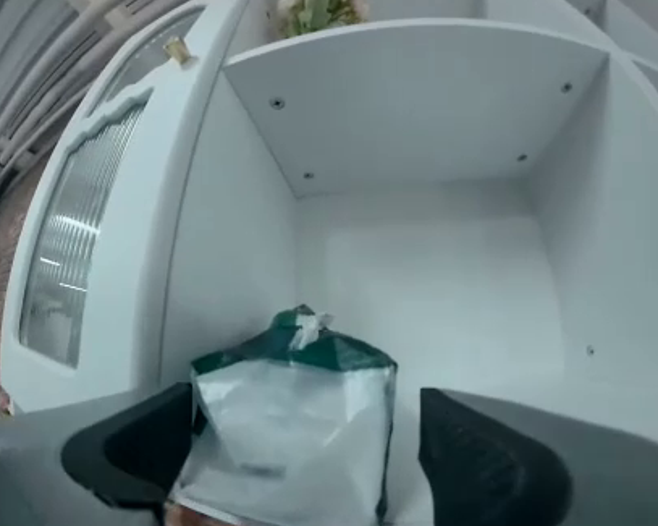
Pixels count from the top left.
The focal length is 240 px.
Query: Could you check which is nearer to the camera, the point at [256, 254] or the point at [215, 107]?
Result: The point at [215, 107].
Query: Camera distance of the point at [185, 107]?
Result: 141 millimetres or so.
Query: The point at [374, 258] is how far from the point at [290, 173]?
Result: I get 183 millimetres.
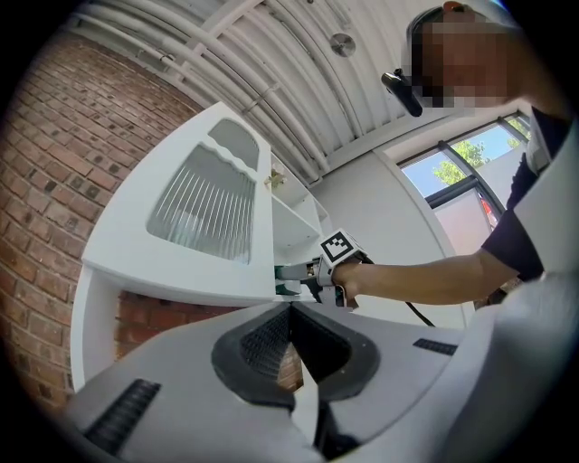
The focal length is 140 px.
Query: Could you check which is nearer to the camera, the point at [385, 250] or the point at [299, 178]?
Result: The point at [385, 250].
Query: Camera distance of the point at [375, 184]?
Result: 1397 millimetres or so.
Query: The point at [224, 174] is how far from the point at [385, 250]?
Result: I get 1355 millimetres.
